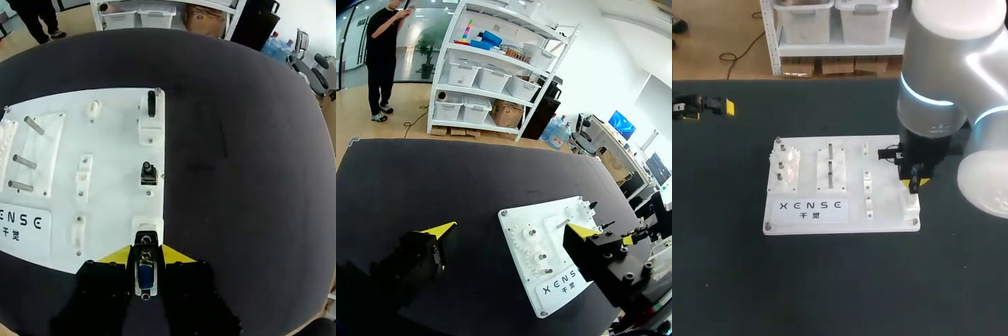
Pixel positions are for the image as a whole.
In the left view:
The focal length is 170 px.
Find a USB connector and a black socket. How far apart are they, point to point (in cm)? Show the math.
USB connector: pixel (144, 275), depth ≈ 9.5 cm
Black socket: pixel (148, 173), depth ≈ 17.1 cm
Offset across the image ≈ 6.9 cm
Depth offset = 17.1 − 9.5 = 7.6 cm
Straight-line distance = √(offset across the image² + depth offset²) = √(6.9² + 7.6²) = 10.3 cm
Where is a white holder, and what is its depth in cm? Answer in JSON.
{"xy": [151, 134], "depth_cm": 18.6}
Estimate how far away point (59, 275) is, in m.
0.174
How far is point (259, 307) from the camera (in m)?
0.176
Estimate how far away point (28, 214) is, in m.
0.176
